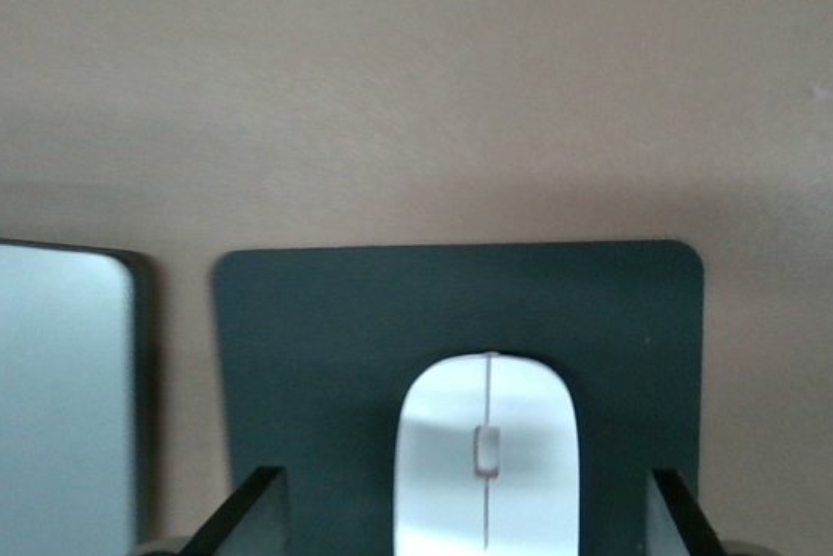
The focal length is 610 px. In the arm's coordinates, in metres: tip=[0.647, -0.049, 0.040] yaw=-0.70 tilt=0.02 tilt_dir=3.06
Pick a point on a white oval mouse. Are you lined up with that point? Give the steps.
White oval mouse: at (485, 507)
Where the gripper would land: (473, 466)
Offset right in the image ≈ 0.003 m
Offset up in the image ≈ -0.013 m
Image right, in the arm's axes = (cos(yaw), sin(yaw)) = (cos(-0.70), sin(-0.70)) = (0.765, -0.644)
Image up, in the arm's axes = (-sin(yaw), cos(yaw)) = (0.644, 0.765)
Move = offset right × image right + offset up × image up = 0.003 × (0.765, -0.644) + (-0.013) × (0.644, 0.765) = (-0.006, -0.012) m
New position = tip + move = (0.647, -0.049) + (-0.006, -0.012) = (0.641, -0.061) m
Length of the move = √((-0.006)² + (-0.012)²) = 0.013 m
Lined up (within 0.02 m)? 0.013 < 0.02, so yes
